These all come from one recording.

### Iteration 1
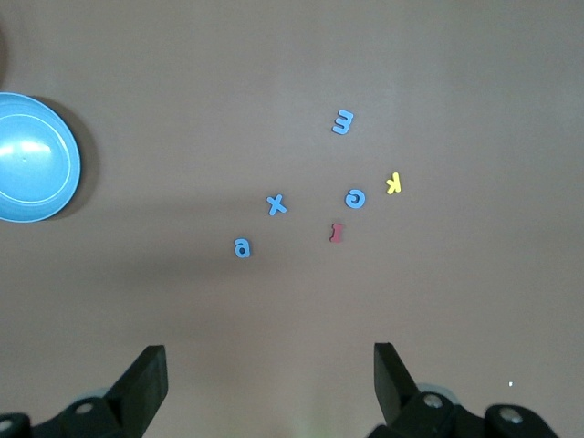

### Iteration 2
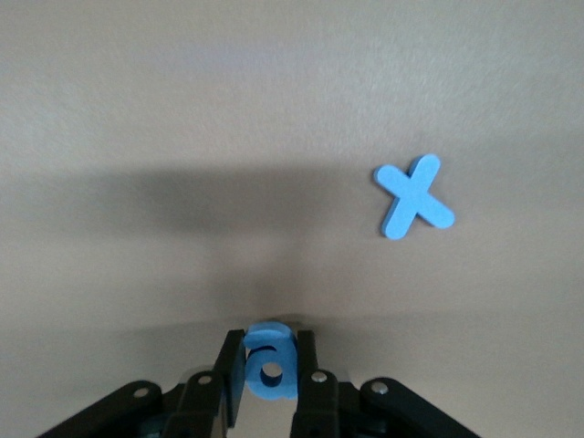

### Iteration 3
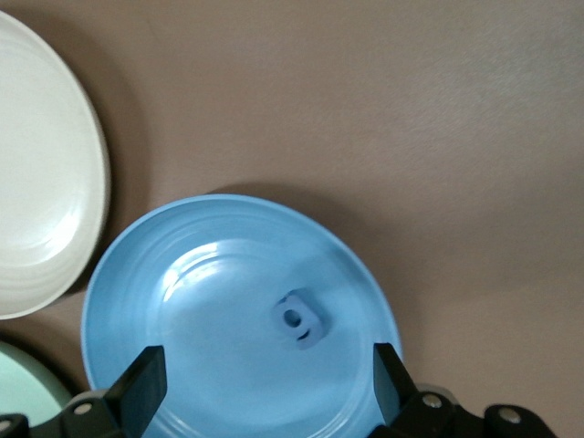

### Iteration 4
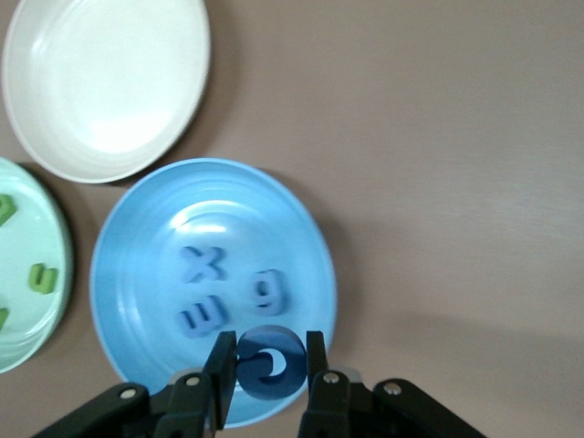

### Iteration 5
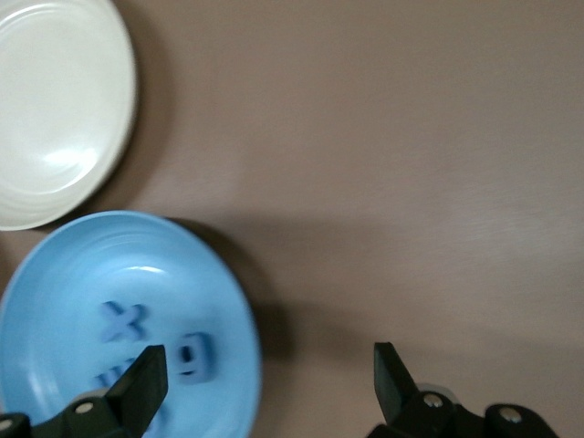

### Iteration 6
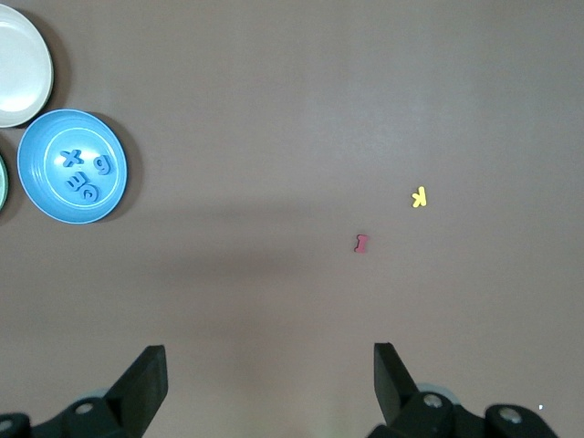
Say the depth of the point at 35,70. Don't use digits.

Sixty-one centimetres

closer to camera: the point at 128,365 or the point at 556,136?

The point at 556,136

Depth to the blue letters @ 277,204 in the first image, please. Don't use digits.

Fifty-nine centimetres

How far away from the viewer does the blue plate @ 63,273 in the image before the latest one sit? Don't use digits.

Twenty-six centimetres

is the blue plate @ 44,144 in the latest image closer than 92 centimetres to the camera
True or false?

True

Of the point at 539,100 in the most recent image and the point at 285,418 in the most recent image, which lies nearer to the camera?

The point at 539,100 in the most recent image

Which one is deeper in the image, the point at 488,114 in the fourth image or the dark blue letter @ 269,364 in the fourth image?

The point at 488,114 in the fourth image

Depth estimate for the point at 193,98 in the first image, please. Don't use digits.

Fifty-six centimetres

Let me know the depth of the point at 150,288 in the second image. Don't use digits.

Sixteen centimetres

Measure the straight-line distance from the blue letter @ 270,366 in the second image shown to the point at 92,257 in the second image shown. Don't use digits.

Ten centimetres

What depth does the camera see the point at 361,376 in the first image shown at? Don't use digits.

Sixty-six centimetres

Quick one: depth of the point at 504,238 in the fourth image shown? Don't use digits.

Twenty-three centimetres

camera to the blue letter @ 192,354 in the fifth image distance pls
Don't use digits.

Twenty-four centimetres

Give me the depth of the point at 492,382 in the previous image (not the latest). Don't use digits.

Twenty-one centimetres

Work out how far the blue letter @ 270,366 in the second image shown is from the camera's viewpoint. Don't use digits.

Seventeen centimetres

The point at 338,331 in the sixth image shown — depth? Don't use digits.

Sixty-five centimetres

